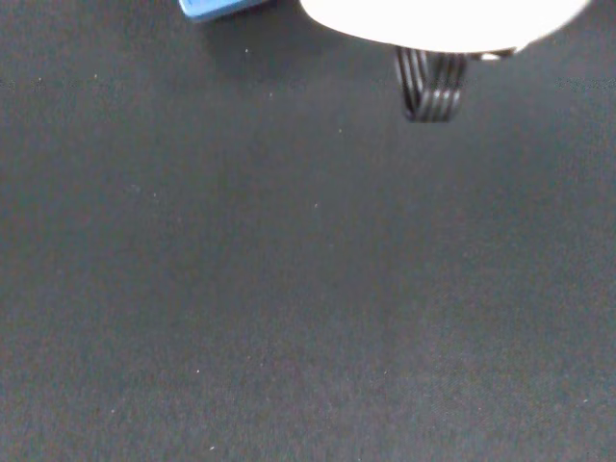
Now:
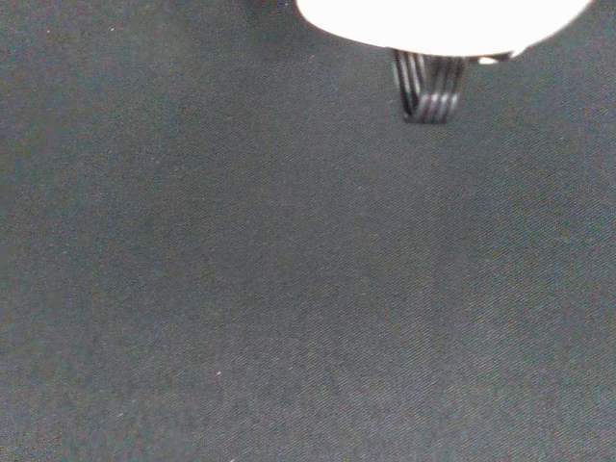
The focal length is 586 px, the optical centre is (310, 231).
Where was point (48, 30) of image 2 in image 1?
[40, 76]
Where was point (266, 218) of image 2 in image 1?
[235, 234]
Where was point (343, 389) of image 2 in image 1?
[307, 382]
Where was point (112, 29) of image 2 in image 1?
[95, 76]
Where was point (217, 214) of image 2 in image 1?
[192, 232]
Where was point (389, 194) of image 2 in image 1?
[342, 210]
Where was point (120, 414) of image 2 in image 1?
[112, 412]
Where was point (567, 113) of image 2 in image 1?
[493, 134]
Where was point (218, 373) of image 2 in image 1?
[198, 372]
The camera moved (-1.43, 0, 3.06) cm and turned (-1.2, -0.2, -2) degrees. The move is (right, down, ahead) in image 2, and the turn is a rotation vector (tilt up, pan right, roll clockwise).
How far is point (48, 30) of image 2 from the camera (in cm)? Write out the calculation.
Match in image 1: (40, 76)
Lens distortion: small
Without the rotation = (40, 76) rotated by (1.2, 0.2, 2) degrees = (47, 54)
Parallax in y = 54 - 30 = 24 px
Pixels from centre = 54 - 231 = -177 px
Depth = (focal length * move down - pixels from centre * move ahead) / parallax = (586 * 0 - (-177) * 3.06) / 24 = (0 - (-541.62)) / 24 = 541.62 / 24 = 22.6 cm
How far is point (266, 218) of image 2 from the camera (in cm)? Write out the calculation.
Match in image 1: (235, 234)
Lens distortion: small
Without the rotation = (235, 234) rotated by (1.2, 0.2, 2) degrees = (237, 219)
Parallax in x = 237 - 266 = -29 px
Pixels from centre = 237 - 310 = -73 px
Depth = (focal length * move right - pixels from centre * move ahead) / parallax = (586 * (-1.43) - (-73) * 3.06) / (-29) = (-837.98 - (-223.38)) / (-29) = -614.6 / (-29) = 21.2 cm
